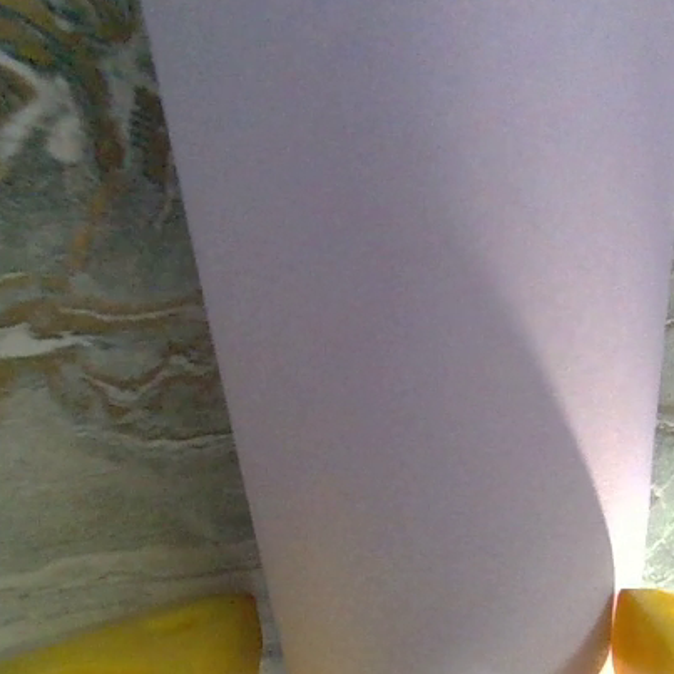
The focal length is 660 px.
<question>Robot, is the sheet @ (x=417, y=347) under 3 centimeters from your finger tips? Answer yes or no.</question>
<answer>No.</answer>
